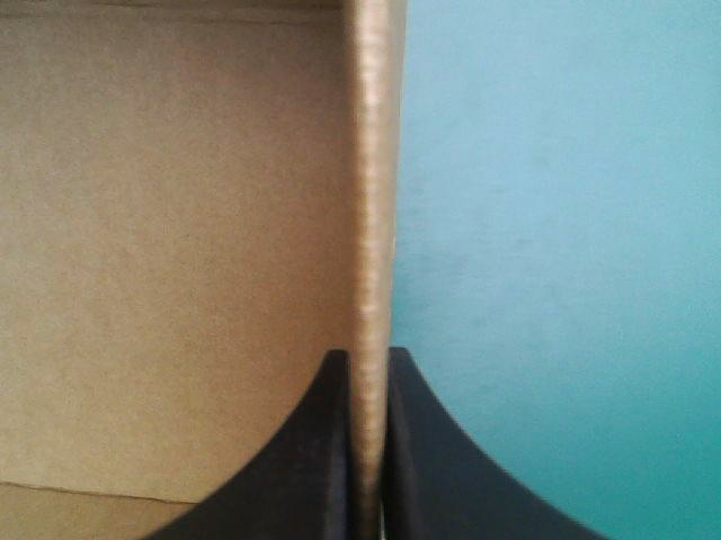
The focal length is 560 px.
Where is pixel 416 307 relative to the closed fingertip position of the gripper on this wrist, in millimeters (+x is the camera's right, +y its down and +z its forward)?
(26, -1, 146)

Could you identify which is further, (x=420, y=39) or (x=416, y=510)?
(x=420, y=39)

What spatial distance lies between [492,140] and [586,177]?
4.9 centimetres

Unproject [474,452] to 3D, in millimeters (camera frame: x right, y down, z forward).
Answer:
(16, 30, 80)

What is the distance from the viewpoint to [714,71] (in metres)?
0.270

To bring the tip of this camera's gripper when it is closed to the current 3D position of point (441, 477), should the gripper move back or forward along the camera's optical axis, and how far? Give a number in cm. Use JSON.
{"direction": "back", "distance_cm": 5.0}

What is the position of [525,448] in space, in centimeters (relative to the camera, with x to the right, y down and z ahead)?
(8.1, 9.9, 27.2)

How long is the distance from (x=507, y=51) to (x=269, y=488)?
246 millimetres

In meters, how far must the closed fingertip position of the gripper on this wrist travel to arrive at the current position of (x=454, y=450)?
0.044

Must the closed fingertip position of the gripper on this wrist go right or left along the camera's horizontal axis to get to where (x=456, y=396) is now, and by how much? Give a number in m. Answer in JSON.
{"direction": "right", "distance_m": 0.046}

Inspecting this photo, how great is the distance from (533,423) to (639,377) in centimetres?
5.6

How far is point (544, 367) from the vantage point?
0.891 ft

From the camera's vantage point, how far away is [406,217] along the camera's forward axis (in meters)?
0.268

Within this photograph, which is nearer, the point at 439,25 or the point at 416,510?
the point at 416,510

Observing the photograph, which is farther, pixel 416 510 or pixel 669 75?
pixel 669 75

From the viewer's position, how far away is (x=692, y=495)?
0.275 meters

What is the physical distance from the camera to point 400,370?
0.348 ft

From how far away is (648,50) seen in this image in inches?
10.58

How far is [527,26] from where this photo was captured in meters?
0.267

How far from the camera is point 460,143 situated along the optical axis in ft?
0.878

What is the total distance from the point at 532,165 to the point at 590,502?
16.6cm

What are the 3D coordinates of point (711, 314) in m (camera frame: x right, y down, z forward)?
(0.171, 0.034, 0.274)

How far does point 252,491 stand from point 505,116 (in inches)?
9.23

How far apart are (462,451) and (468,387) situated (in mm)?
199

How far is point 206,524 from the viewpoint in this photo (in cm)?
6.1
